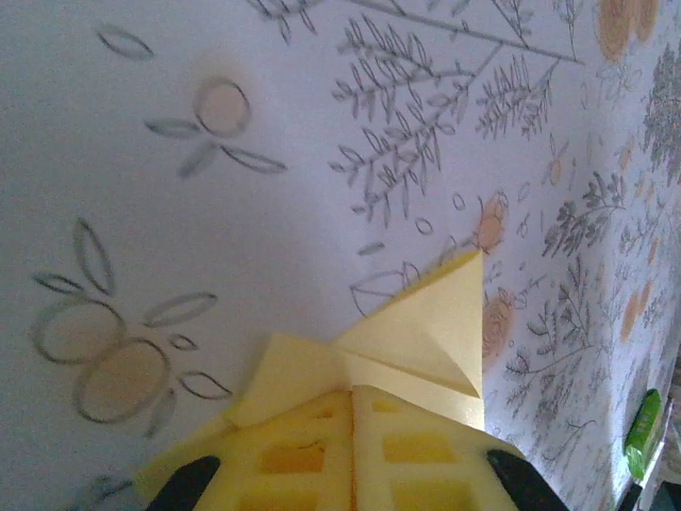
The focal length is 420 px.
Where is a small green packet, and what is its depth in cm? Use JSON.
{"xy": [644, 433], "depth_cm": 39.5}
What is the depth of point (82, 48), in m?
0.05
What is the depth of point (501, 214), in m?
0.13
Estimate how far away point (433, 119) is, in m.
0.10
